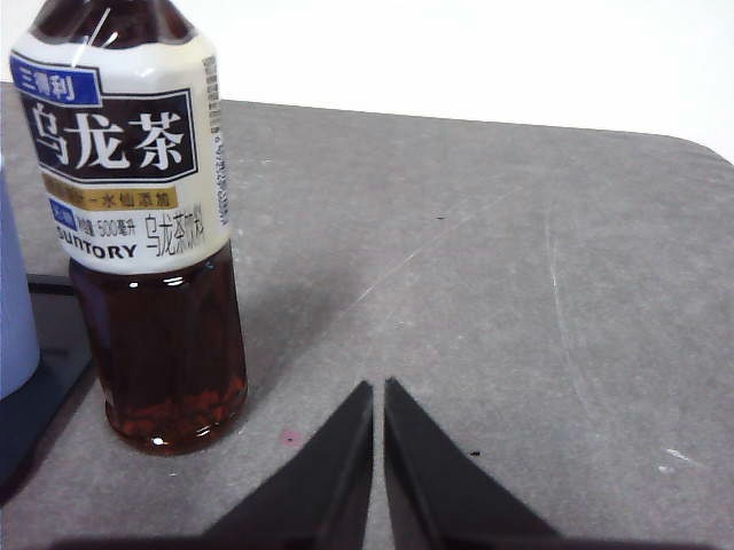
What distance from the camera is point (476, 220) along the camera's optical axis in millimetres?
456

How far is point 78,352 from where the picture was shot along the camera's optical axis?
278mm

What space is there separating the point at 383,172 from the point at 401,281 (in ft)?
0.637

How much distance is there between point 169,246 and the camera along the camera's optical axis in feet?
0.595

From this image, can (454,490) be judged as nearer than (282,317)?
Yes

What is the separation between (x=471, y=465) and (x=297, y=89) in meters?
0.666

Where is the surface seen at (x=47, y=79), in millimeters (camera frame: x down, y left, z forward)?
(-55, 94, 148)

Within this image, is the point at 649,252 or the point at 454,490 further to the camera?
the point at 649,252

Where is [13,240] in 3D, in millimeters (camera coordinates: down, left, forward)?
(-15, 161, 231)

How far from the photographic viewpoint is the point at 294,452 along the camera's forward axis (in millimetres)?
244

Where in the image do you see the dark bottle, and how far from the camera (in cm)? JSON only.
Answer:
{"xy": [143, 229], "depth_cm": 17.5}

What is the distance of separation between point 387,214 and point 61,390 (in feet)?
0.911

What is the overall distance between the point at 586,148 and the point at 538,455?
502mm

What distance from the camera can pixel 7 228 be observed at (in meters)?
0.225

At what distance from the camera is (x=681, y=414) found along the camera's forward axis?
0.284 metres

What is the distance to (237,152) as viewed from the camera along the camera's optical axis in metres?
0.538

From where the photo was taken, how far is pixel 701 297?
1.262ft

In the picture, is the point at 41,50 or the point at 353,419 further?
the point at 41,50
